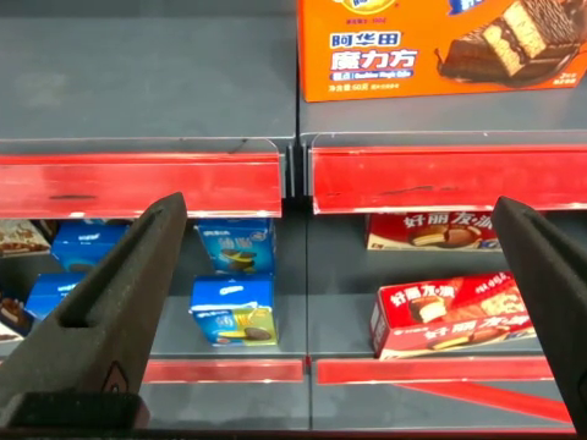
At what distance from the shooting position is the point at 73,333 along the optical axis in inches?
2.99

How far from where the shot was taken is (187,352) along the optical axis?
0.575 m

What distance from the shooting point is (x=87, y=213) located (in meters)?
0.254

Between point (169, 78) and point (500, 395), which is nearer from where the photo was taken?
point (169, 78)

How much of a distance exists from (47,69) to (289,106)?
17.6cm

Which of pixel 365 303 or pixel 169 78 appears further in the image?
pixel 365 303

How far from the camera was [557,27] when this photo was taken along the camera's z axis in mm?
214

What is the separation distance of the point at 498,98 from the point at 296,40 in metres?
0.147

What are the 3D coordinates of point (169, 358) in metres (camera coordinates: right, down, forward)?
(-0.175, 0.197, 0.576)

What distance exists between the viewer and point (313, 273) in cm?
63.6

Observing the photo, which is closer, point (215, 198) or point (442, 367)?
point (215, 198)

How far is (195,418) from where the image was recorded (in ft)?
1.907

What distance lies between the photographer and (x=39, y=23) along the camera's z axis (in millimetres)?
321

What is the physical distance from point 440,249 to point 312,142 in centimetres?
47.3

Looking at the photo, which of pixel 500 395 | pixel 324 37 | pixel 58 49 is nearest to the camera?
pixel 324 37

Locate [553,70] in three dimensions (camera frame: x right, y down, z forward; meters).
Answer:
(0.160, -0.092, 0.236)

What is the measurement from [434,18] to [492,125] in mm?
70

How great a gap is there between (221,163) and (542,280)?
180 mm

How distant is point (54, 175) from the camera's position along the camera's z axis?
241 mm

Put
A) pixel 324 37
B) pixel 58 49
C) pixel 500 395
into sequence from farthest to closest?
pixel 500 395 → pixel 58 49 → pixel 324 37

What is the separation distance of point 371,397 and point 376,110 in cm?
46.0

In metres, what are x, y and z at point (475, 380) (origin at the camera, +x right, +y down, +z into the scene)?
(0.259, 0.229, 0.554)

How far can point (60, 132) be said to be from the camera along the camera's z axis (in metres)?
0.246
